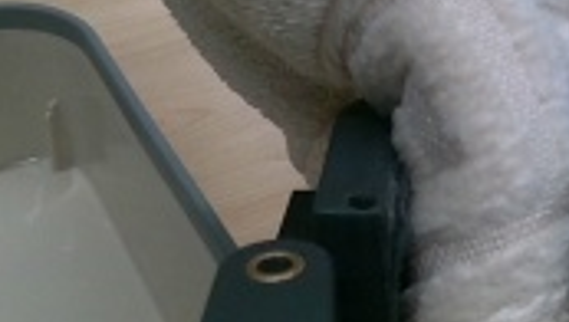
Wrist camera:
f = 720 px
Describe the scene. A dark gripper is up against a fluffy, whitish cloth that looks like a towel, on the right side of the view. On the left is part of a pale container with a grey rim. Both are over a light surface with a wood grain.
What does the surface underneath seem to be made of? Light wood or wood-look laminate
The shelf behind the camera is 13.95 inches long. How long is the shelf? 13.95 inches
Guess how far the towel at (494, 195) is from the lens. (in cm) 8
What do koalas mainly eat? Eucalyptus leaves
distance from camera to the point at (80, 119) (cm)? 35
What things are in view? A fluffy whitish cloth, a pale container with a grey rim, a dark gripper and a light wood-grain surface are in view.
